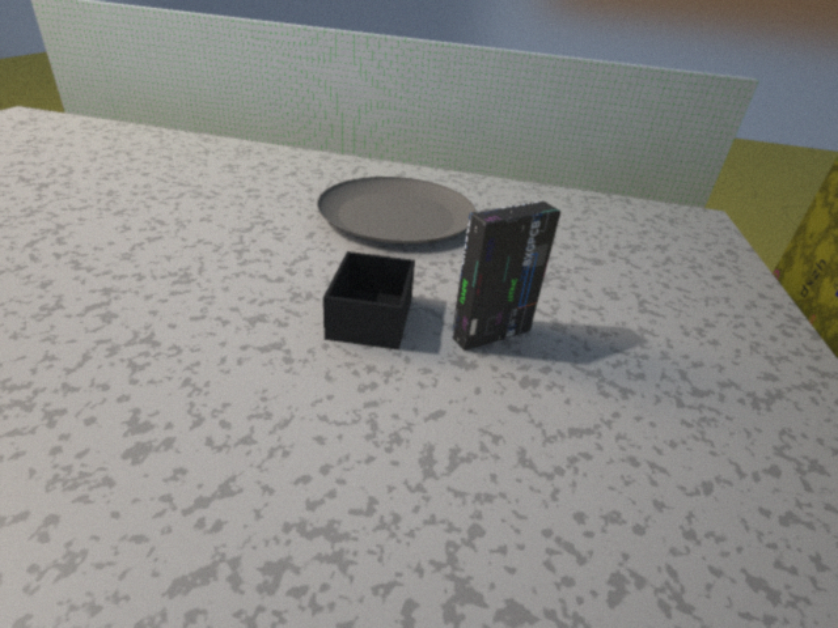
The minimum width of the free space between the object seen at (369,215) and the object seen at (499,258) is 13.8 centimetres.
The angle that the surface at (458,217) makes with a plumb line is 72 deg.
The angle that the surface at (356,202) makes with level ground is 2 deg.
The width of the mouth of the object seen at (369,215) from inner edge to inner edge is 18.7 centimetres.
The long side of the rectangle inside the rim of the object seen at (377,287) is 7.1 centimetres.
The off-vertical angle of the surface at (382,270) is 0 deg.
